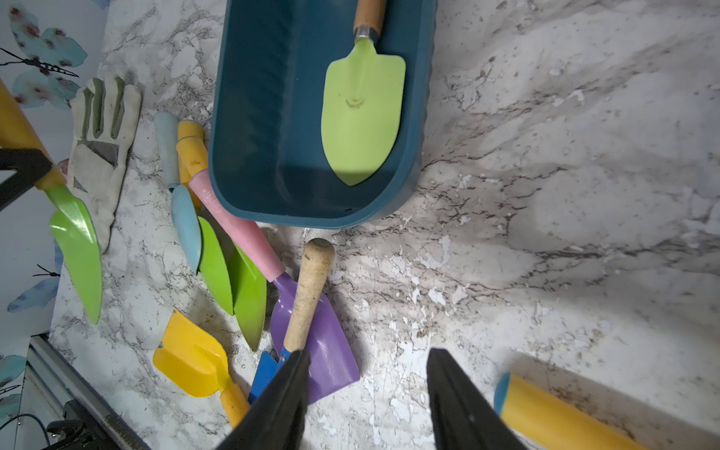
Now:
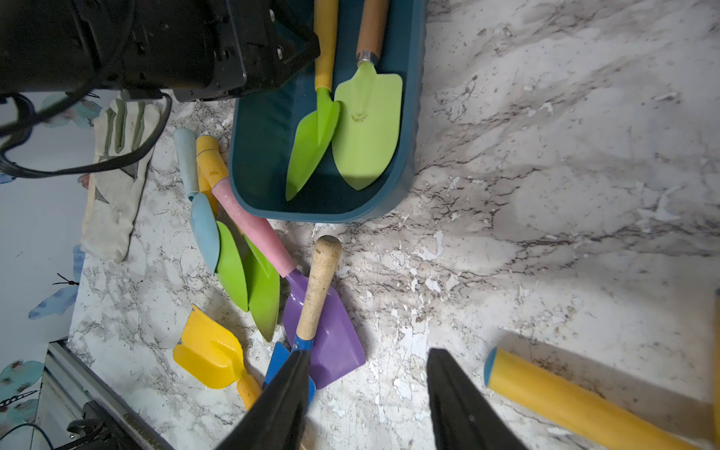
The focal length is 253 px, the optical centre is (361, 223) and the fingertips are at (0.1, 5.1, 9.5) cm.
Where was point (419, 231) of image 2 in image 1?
[423, 235]
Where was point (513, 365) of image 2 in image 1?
[527, 394]
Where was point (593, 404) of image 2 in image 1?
[619, 444]
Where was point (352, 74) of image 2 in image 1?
[347, 51]
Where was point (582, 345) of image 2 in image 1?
[609, 374]
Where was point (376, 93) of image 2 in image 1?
[375, 76]
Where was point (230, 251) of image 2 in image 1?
[212, 250]
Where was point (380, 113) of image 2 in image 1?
[379, 99]
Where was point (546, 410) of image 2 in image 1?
[564, 448]
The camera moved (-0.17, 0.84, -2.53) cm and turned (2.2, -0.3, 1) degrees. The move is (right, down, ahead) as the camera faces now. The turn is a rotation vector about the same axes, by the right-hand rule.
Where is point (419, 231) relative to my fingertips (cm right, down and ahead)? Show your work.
In image 1: (423, 235)
Lens distortion: small
Without the rotation = (423, 235) rotated by (-2.2, 0.3, -1) degrees = (425, 244)
Disparity in y = 244 - 231 = 13 px
Pixels from centre = 244 - 223 = 21 px
Depth = (focal length * move down - pixels from centre * move ahead) / disparity = (253 * 0.84 - 21 * (-2.53)) / 13 = (212.52 - (-53.13)) / 13 = 265.65 / 13 = 20.4 cm
Right of the camera = (x - centre x) * depth / focal length = (419 - 361) * 20.4 / 253 = 4.7 cm
Down from the camera = (y - centre y) * depth / focal length = (231 - 223) * 20.4 / 253 = 0.6 cm
From the fingertips = (right, down, depth) - fingertips = (4.7, 0.6, 20.4) - (0.1, 5.1, 9.5) = (4.6, -4.5, 10.9) cm
Between the fingers? no
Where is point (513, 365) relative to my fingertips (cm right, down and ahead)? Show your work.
In image 1: (527, 394)
Lens distortion: small
Without the rotation = (527, 394) rotated by (-2.2, 0.3, -1) degrees = (537, 406)
Disparity in y = 406 - 365 = 41 px
Pixels from centre = 406 - 223 = 183 px
Depth = (focal length * move down - pixels from centre * move ahead) / disparity = (253 * 0.84 - 183 * (-2.53)) / 41 = (212.52 - (-462.99)) / 41 = 675.51 / 41 = 16.5 cm
Right of the camera ~ 10.0 cm
Down from the camera ~ 8.6 cm
From the fingertips = (right, down, depth) - fingertips = (10.0, 8.6, 16.5) - (0.1, 5.1, 9.5) = (9.9, 3.5, 7.0) cm
Between the fingers? no
